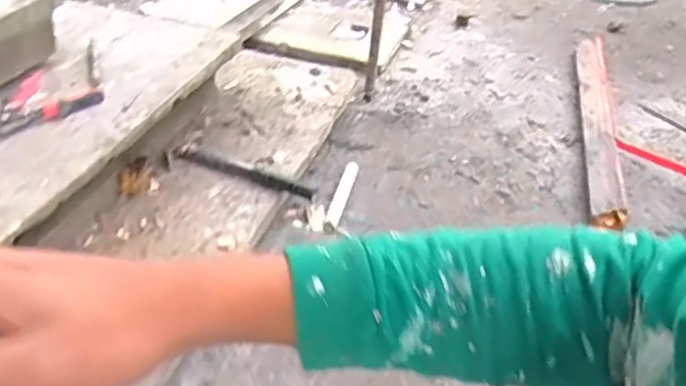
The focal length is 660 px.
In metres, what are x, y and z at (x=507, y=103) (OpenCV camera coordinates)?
(0.455, -0.249, 1.827)

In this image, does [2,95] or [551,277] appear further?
[2,95]

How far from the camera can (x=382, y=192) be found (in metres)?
1.411

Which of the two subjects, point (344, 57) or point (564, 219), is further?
point (344, 57)

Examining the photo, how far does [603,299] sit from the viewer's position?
0.335 m

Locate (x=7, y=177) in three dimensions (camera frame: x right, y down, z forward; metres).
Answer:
(-0.492, -0.022, 0.967)

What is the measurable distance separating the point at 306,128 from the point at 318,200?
176mm

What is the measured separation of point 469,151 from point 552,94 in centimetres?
45.4

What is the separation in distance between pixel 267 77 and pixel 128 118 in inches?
21.80

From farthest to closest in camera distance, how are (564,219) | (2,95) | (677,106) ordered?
(677,106) → (564,219) → (2,95)

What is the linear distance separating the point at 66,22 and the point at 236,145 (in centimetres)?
47.5

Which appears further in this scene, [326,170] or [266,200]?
[326,170]

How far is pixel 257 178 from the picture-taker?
1239 millimetres

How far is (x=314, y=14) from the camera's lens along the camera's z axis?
217.7 cm

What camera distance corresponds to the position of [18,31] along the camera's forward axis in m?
1.104

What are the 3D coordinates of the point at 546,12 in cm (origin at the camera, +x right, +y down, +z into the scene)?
(75.2, -66.9, 243.7)

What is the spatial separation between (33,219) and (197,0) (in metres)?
1.424

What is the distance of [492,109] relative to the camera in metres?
1.793

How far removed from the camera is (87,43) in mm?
1323

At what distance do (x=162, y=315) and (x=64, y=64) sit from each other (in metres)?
1.101

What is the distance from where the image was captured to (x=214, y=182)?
4.072 ft

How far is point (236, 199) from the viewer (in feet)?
3.963

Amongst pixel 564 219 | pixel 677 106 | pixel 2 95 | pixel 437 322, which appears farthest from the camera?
pixel 677 106
